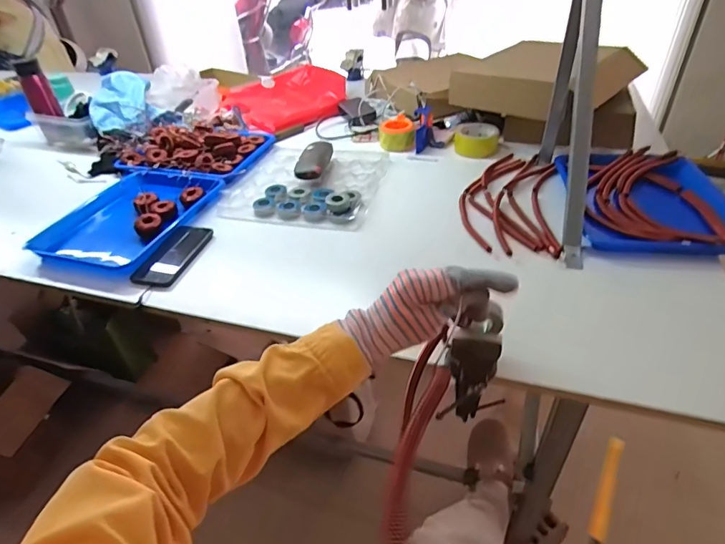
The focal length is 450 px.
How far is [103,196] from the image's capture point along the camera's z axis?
3.178ft

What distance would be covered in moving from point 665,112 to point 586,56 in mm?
2120

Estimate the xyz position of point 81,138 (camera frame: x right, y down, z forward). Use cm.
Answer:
(-77.7, -36.9, 122.0)

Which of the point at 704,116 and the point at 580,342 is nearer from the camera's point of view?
the point at 580,342

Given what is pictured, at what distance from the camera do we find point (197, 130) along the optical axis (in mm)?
1095

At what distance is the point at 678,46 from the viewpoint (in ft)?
7.332

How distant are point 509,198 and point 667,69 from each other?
2.089 meters

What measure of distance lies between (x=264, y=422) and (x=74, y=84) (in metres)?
1.528

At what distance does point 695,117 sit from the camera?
230.3 cm

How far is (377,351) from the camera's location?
1.289ft

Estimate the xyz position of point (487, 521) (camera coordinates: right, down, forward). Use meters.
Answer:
(0.221, 0.445, 0.812)

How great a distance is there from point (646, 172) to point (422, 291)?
727mm

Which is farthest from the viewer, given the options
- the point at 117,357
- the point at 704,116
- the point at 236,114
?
the point at 704,116

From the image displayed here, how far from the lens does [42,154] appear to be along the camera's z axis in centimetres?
137.1

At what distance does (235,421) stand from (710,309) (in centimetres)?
63.0

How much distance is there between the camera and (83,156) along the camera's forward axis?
4.314ft

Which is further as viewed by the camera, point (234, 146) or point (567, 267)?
point (234, 146)

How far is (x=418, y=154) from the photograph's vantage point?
106.4cm

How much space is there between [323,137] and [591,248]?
2.399 ft

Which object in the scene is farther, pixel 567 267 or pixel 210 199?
pixel 210 199

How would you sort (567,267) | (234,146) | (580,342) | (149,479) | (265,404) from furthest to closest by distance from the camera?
(234,146)
(567,267)
(580,342)
(265,404)
(149,479)

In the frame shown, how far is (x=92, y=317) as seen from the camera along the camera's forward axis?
1.359 meters

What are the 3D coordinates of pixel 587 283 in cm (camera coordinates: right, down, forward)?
(33.4, 1.8, 68.4)
